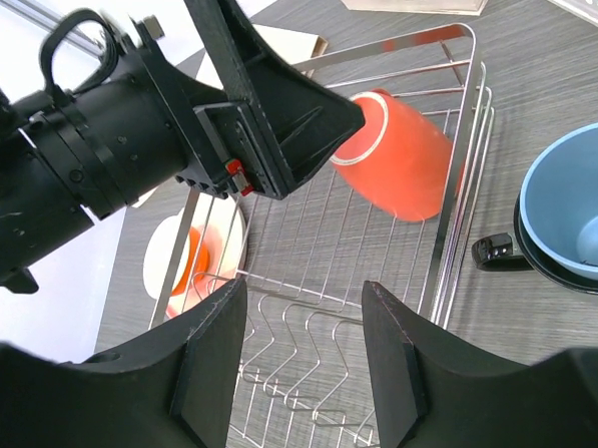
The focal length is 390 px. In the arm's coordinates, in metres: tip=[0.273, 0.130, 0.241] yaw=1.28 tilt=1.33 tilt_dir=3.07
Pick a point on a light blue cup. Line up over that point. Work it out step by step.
Light blue cup: pixel (574, 195)
Where the gripper would land: (494, 342)
Offset right in the picture: about 0.080 m
Offset up in the picture: about 0.077 m
Picture right, in the arm's axes = (cos(yaw), sin(yaw)) = (cos(1.28), sin(1.28)) = (0.287, 0.958)
Picture up, in the arm's axes = (-sin(yaw), cos(yaw)) = (-0.958, 0.287)
Move = offset right * picture right + offset up * picture up = 0.080 * (0.287, 0.958) + 0.077 * (-0.958, 0.287) = (-0.051, 0.099) m
Goal = tip + move = (0.273, 0.130) + (-0.051, 0.099) = (0.222, 0.229) m
Length of the move = sqrt((-0.051)^2 + 0.099^2) = 0.111 m
Lined up before the move (within 0.02 m)? 0.111 >= 0.02, so no
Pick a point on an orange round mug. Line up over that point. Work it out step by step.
Orange round mug: pixel (394, 160)
Where the gripper would land: (494, 342)
Offset right in the picture: about -0.015 m
Offset up in the picture: about 0.116 m
Picture right, in the arm's axes = (cos(yaw), sin(yaw)) = (cos(1.28), sin(1.28)) = (0.287, 0.958)
Picture up, in the arm's axes = (-sin(yaw), cos(yaw)) = (-0.958, 0.287)
Move = offset right * picture right + offset up * picture up = -0.015 * (0.287, 0.958) + 0.116 * (-0.958, 0.287) = (-0.115, 0.019) m
Goal = tip + move = (0.273, 0.130) + (-0.115, 0.019) = (0.158, 0.149) m
Length of the move = sqrt((-0.115)^2 + 0.019^2) = 0.117 m
Lined up before the move (within 0.02 m)? 0.117 >= 0.02, so no
